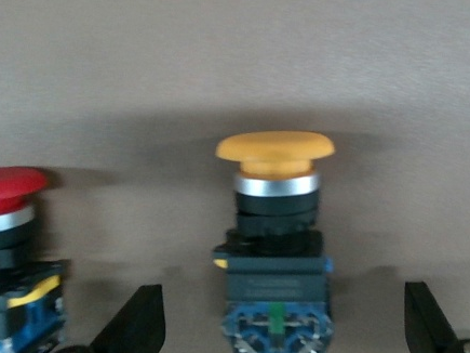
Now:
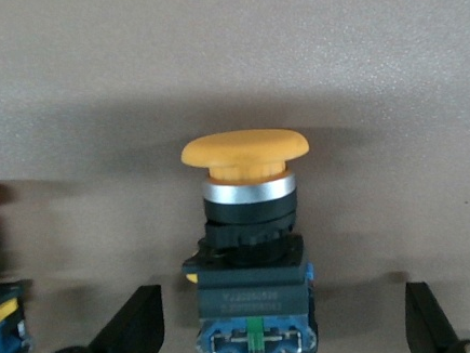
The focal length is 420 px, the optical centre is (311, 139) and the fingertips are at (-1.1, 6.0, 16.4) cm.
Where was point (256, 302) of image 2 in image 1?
[278, 289]
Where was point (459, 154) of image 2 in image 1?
out of view
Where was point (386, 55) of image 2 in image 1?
[407, 68]
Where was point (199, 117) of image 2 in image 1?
[232, 118]
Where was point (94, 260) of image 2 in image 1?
[129, 245]
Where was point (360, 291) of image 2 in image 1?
[372, 287]
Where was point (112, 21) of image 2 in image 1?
[157, 26]
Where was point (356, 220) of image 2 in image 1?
[372, 220]
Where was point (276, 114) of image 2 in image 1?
[302, 118]
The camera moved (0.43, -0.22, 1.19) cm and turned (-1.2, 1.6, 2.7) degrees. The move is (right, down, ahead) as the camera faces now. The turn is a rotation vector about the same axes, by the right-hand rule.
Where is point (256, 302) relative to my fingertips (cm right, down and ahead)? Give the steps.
Match in image 1: (278, 289)
Lens distortion: small
Without the rotation = (278, 289) rotated by (1.2, -1.6, -2.7) degrees = (273, 281)
Shift in y = 281 - 302 = -21 px
Pixels from centre = 281 - 139 = 142 px
Depth = (focal length * move down - pixels from centre * move ahead) / shift = (420 * (-0.22) - 142 * 1.19) / (-21) = (-92.4 - 168.98) / (-21) = -261.38 / (-21) = 12.4 cm
Right of the camera = (x - centre x) * depth / focal length = (256 - 311) * 12.4 / 420 = -1.6 cm
Down from the camera = (y - centre y) * depth / focal length = (302 - 139) * 12.4 / 420 = 4.8 cm
From the fingertips = (right, down, depth) - fingertips = (-1.6, 4.8, 12.4) - (-1.1, 6.0, 16.4) = (-0.5, -1.2, -4.0) cm
If I closed now, would that point be between the fingertips? maybe
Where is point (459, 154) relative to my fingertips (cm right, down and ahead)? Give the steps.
Match in image 1: out of view, so can't triangulate
Depth by eye ~ 15.2 cm
Right of the camera = (x - centre x) * depth / focal length = (459 - 311) * 15.2 / 420 = 5.4 cm
Down from the camera = (y - centre y) * depth / focal length = (154 - 139) * 15.2 / 420 = 0.5 cm
From the fingertips = (right, down, depth) - fingertips = (5.4, 0.5, 15.2) - (-1.1, 6.0, 16.4) = (6.5, -5.5, -1.2) cm
If I closed now, would that point be between the fingertips? no
